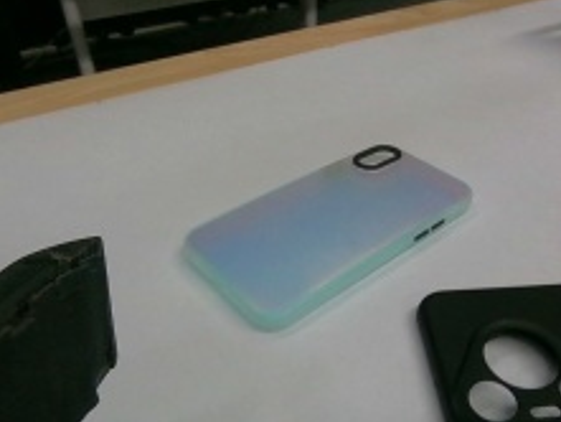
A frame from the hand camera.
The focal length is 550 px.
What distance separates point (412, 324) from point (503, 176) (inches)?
I'd say 5in.
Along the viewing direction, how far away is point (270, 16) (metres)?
That's 2.30m.
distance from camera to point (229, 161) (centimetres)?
Somewhere near 34cm.
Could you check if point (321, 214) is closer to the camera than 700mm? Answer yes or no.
Yes
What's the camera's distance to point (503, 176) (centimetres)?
Maybe 32cm.
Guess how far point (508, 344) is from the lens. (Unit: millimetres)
It's roughly 215mm from the lens.
